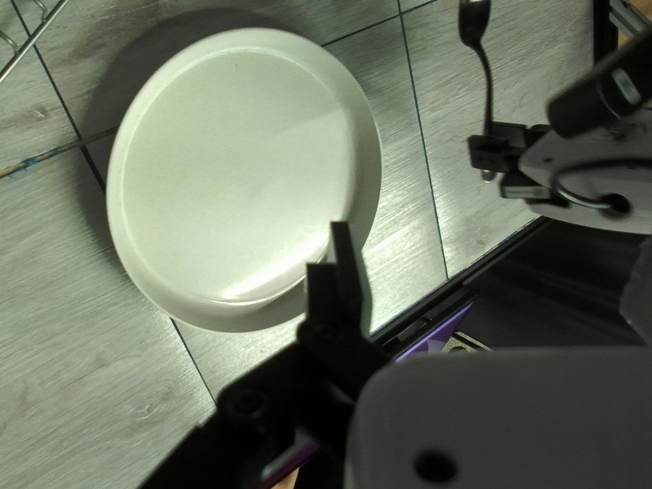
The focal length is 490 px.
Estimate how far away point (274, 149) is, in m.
0.423
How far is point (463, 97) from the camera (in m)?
0.529
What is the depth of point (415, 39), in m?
0.473
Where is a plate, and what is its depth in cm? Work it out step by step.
Location: (246, 160)
Opposite edges: (141, 291), (341, 64)
Size in pixels = √((341 − 141)² + (291 − 64)²) = 303 px
Physical size ≈ 25.2 cm
Distance = focal length × physical size / size in pixels = 490 × 25.2 / 303 = 40.8 cm
